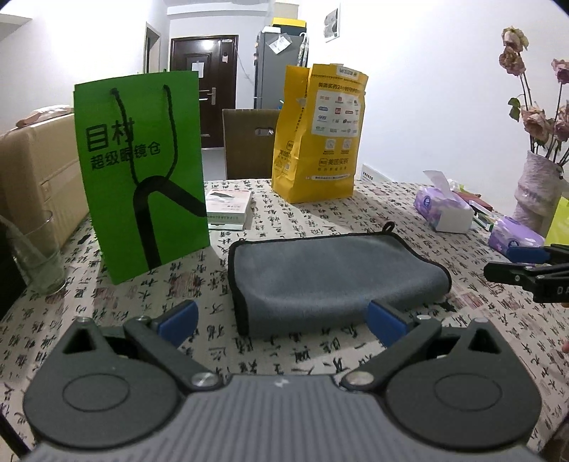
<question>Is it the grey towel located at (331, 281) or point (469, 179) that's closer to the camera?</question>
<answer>The grey towel located at (331, 281) is nearer.</answer>
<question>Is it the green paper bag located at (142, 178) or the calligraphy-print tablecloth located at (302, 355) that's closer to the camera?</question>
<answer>The calligraphy-print tablecloth is nearer.</answer>
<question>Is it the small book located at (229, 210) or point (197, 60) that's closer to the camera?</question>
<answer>The small book located at (229, 210) is nearer.</answer>
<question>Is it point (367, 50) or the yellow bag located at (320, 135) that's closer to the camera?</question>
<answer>The yellow bag located at (320, 135) is nearer.</answer>
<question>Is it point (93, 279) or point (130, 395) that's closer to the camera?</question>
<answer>Point (130, 395) is nearer.</answer>
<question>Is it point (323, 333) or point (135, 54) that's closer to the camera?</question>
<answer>Point (323, 333) is nearer.</answer>
